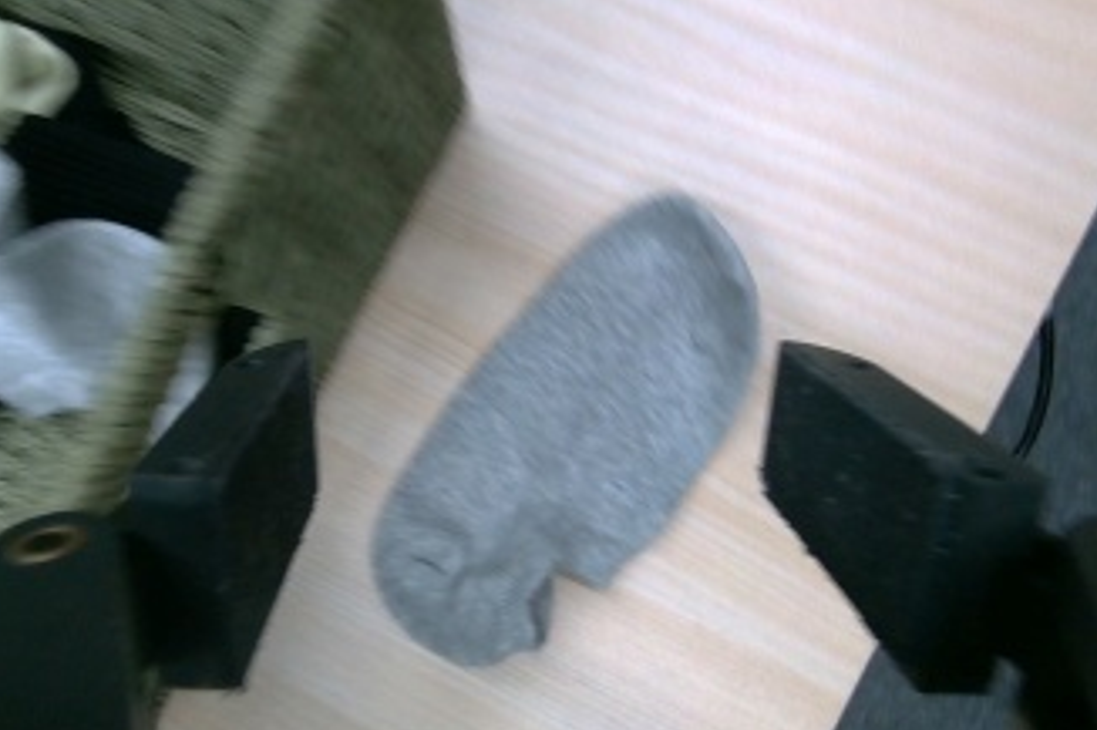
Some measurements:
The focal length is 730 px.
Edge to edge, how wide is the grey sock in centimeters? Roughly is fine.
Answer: 8cm
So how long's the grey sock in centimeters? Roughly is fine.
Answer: 16cm
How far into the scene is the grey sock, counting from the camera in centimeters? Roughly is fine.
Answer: 23cm
